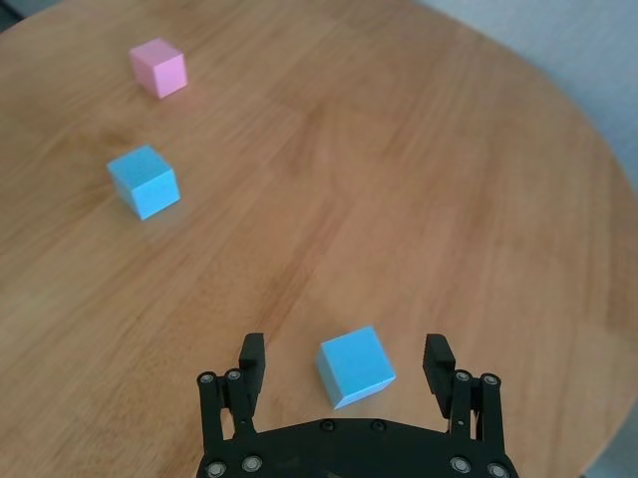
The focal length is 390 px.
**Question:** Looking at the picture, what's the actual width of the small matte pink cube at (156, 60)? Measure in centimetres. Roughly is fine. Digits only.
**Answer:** 5

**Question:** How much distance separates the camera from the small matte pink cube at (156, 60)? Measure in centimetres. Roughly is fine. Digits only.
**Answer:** 32

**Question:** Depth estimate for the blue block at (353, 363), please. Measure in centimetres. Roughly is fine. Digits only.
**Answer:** 20

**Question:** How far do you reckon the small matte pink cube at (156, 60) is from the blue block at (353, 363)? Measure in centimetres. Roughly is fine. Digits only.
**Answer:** 28

